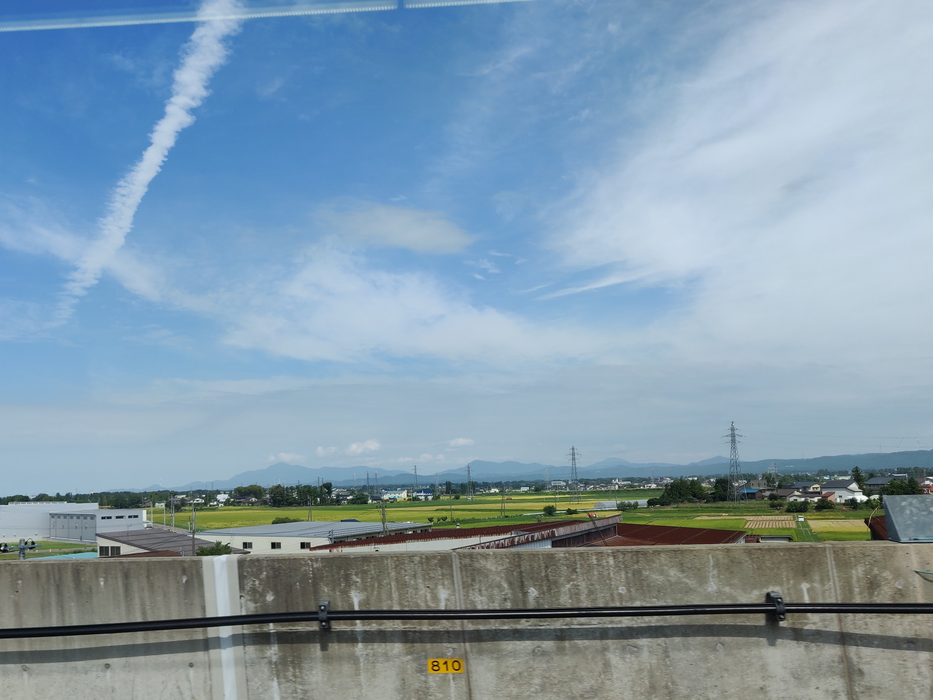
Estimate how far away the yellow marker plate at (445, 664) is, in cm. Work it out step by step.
Endpoints: (427, 665), (464, 665)
Actual span ≈ 26.8 cm
Apparent span = 464 − 427 = 37 px
Focal length ≈ 860 px
Depth = focal length × actual span / apparent span = 860 × 26.8 / 37 = 622.9 cm
